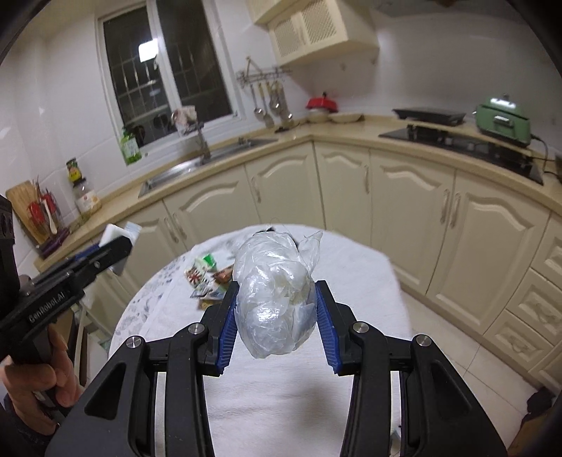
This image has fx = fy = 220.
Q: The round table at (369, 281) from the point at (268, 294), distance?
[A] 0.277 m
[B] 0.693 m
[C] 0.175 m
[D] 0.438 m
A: [A]
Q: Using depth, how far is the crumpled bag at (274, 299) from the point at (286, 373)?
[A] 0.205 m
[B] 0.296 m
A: [A]
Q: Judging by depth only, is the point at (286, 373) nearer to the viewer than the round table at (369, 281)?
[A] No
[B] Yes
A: [B]
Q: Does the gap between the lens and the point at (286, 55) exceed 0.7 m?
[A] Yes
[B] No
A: [A]
